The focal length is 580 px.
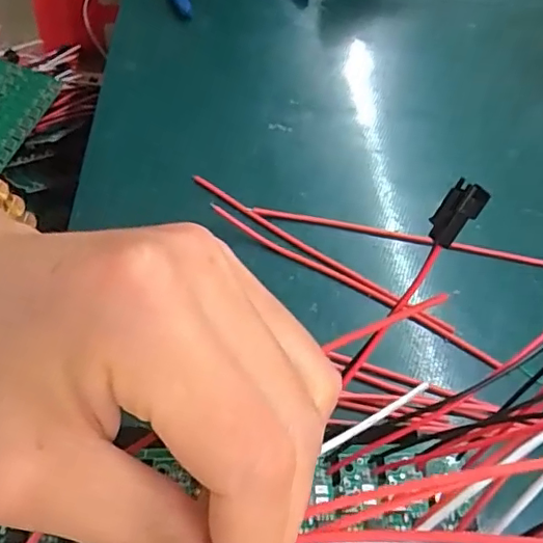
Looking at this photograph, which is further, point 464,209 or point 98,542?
point 464,209

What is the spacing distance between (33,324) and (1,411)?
1.8 cm

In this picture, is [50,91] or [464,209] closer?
[464,209]

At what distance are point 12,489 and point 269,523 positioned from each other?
1.90 inches

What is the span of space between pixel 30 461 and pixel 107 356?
0.03 m

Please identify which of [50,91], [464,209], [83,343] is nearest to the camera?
[83,343]

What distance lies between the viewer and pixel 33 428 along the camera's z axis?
0.11 m

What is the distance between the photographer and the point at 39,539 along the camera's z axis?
0.16 meters

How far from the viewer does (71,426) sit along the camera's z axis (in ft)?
0.38

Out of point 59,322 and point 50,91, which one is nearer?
point 59,322

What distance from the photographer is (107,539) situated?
4.79 inches

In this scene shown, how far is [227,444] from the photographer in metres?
0.11

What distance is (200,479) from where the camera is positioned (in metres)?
0.11

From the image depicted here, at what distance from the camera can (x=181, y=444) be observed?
0.11m

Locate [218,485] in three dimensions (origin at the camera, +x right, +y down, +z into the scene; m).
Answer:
(-0.009, 0.038, 0.107)

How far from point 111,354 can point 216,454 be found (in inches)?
1.01

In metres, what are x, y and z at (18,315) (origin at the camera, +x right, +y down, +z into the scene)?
(-0.045, 0.008, 0.108)

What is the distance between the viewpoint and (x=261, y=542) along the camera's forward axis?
0.11 metres

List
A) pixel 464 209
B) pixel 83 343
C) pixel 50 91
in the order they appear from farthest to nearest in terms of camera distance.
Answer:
pixel 50 91, pixel 464 209, pixel 83 343

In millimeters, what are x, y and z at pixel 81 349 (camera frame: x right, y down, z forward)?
(-33, 14, 106)

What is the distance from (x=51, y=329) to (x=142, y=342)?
0.056ft

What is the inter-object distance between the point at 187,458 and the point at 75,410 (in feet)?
0.08

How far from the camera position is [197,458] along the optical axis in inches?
4.28
